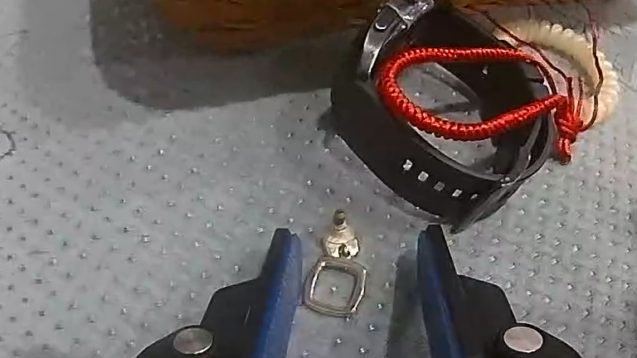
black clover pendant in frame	false
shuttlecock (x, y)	not in this picture
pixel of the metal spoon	metal spoon not found
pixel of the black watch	444,185
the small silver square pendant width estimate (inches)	0.5
